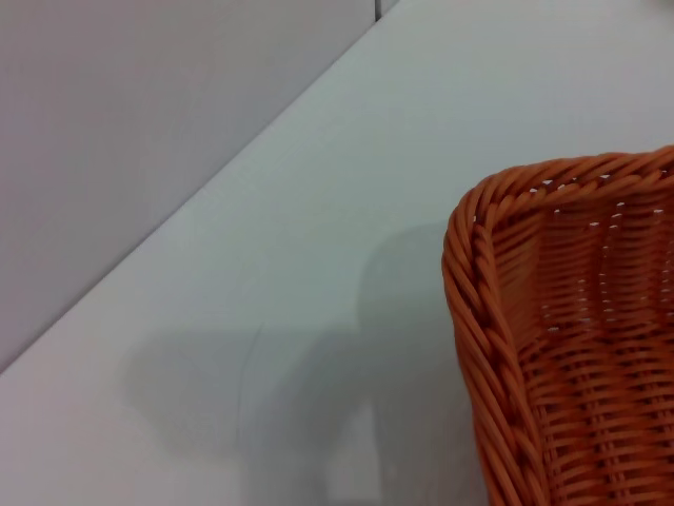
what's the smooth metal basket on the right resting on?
it's woven, not smooth metal; on a white surface
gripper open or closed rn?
can't tell, gripper isn't in view
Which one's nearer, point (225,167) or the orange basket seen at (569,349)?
orange basket seen at (569,349)
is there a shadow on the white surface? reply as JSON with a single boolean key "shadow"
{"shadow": true}
